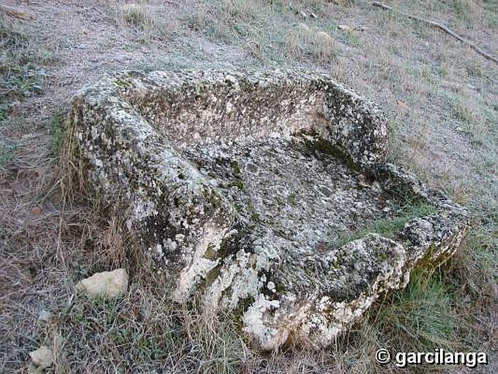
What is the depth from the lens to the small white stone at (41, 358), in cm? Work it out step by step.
Opposite edges: (29, 355), (54, 355)
Real size parallel to the image plane: about 10.7 cm
Apparent size = 54 - 29 = 25 px
Focal length: about 480 px
Depth = focal length * real size / apparent size = 480 * 10.7 / 25 = 205.4 cm
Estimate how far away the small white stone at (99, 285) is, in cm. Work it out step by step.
Opposite edges: (76, 288), (128, 278)
Real size parallel to the image plane: about 27.2 cm
Apparent size = sqrt((128 - 76)^2 + (288 - 278)^2) = 53 px
Depth = focal length * real size / apparent size = 480 * 27.2 / 53 = 246.3 cm
